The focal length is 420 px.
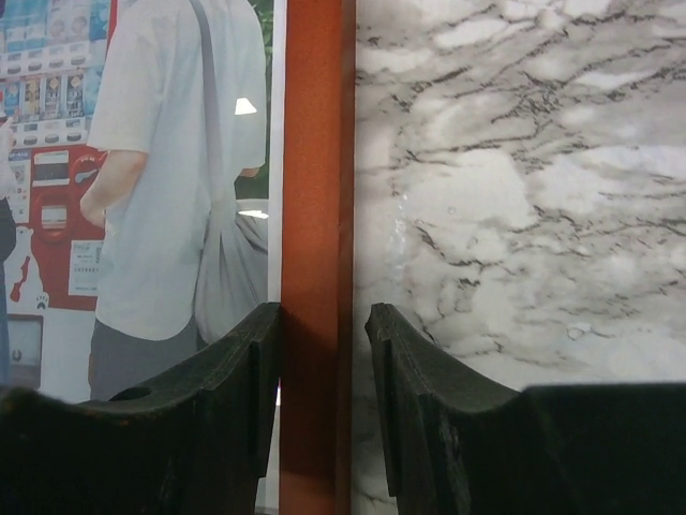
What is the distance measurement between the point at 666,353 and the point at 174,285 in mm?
178

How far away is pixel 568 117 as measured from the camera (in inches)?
5.49

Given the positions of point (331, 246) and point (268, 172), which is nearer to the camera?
point (331, 246)

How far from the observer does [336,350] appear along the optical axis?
0.135 m

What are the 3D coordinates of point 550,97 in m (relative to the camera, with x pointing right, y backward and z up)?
(0.069, -0.141, 0.055)

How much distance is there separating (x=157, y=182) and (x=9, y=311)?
0.328 feet

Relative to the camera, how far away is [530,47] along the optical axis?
14.4cm

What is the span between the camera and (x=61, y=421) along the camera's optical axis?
0.124 feet

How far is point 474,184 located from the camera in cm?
14.7

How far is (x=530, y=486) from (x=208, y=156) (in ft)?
0.552

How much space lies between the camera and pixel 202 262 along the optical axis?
6.74 inches

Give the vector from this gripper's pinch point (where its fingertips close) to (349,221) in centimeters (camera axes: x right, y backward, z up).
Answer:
(0.8, -0.2, 3.3)

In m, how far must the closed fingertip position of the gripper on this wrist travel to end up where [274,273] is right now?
0.028

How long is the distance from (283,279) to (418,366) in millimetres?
66

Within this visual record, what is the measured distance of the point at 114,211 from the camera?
0.606 feet

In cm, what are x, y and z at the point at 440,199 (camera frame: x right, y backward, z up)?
(3.3, -14.9, 2.2)

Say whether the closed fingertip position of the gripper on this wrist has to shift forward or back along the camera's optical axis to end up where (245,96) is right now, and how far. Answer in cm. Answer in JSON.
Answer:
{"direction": "forward", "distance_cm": 2.1}

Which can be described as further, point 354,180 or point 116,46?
point 116,46

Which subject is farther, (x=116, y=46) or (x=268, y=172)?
(x=116, y=46)

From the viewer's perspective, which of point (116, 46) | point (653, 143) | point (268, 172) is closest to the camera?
point (653, 143)

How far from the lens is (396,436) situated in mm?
91

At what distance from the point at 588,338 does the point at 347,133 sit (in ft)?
0.347

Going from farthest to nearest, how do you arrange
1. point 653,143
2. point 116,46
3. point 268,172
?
point 116,46 → point 268,172 → point 653,143

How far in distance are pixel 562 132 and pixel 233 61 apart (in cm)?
12.9

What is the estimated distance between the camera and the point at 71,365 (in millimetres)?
187

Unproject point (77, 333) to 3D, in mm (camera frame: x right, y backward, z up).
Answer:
(-120, -187, -33)

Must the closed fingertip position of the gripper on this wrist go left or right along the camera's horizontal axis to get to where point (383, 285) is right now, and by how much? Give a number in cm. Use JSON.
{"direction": "right", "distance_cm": 2.0}
